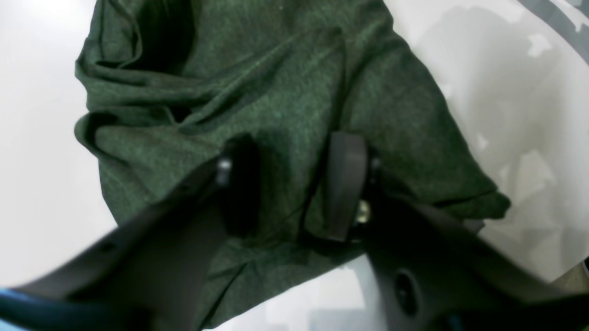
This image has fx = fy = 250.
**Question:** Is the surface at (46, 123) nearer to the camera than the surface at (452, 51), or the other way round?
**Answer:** surface at (452, 51)

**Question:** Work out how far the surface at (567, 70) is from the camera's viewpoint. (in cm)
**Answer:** 14.3

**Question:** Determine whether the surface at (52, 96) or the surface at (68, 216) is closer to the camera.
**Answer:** surface at (68, 216)

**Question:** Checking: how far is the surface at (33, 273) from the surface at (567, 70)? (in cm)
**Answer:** 36.8

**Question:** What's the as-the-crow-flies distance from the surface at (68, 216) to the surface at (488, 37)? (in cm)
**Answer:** 30.9

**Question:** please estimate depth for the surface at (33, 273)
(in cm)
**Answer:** 17.0

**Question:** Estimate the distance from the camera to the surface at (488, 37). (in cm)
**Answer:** 15.7

